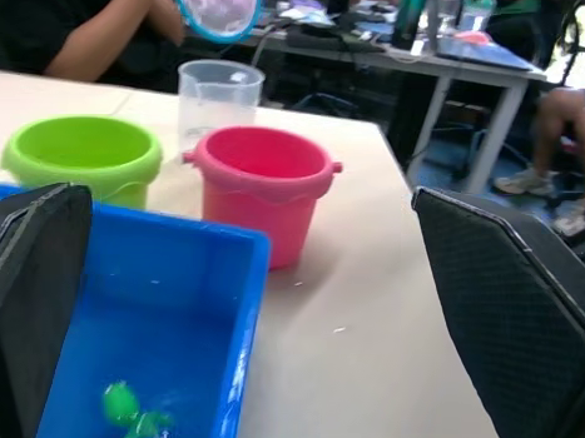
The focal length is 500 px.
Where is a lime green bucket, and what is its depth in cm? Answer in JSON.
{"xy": [58, 152], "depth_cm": 43.6}
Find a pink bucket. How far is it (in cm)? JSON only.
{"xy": [278, 199], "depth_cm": 37.5}
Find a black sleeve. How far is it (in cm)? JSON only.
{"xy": [30, 20], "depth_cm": 88.7}
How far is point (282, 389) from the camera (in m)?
0.320
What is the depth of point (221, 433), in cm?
20.4
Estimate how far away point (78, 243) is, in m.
0.092
